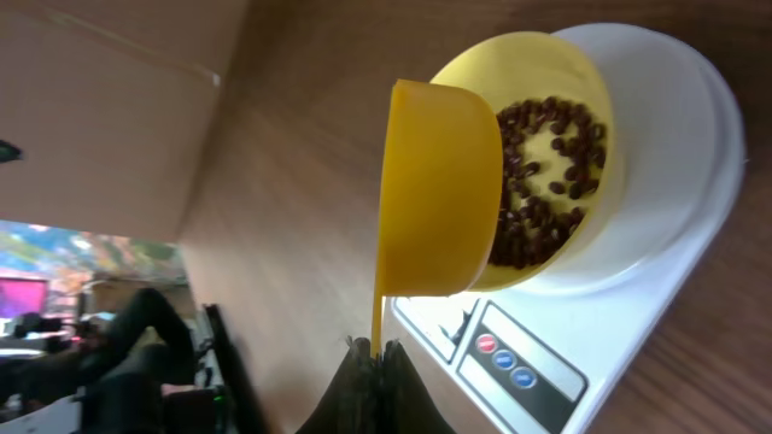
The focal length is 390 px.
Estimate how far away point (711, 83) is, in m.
0.16
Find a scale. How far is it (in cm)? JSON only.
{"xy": [534, 344], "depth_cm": 20.9}
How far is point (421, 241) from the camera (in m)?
0.10
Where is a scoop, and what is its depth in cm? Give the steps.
Pixel: (440, 179)
Edges: (379, 216), (494, 227)
Size in the image = √((494 − 379)² + (227 − 216)²) = 116 px
True size ≈ 3.2 cm
Distance from the camera = focal length × true size / size in the image = 390 × 3.2 / 116 = 10.8 cm
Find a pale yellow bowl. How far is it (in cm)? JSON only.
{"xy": [524, 65], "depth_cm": 18.8}
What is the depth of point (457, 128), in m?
0.11
